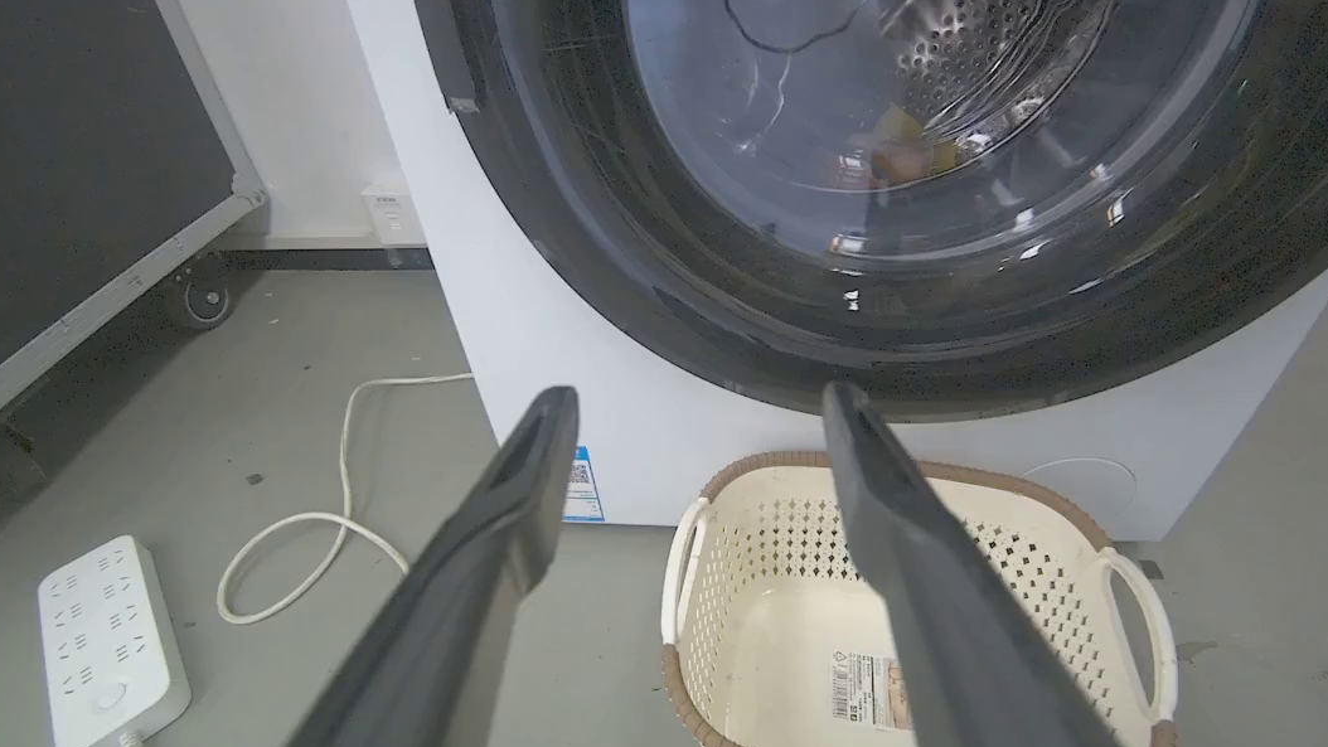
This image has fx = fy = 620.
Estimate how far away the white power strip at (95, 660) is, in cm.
54.5
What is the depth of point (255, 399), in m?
0.851
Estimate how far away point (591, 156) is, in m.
0.345
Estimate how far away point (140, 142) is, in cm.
80.9
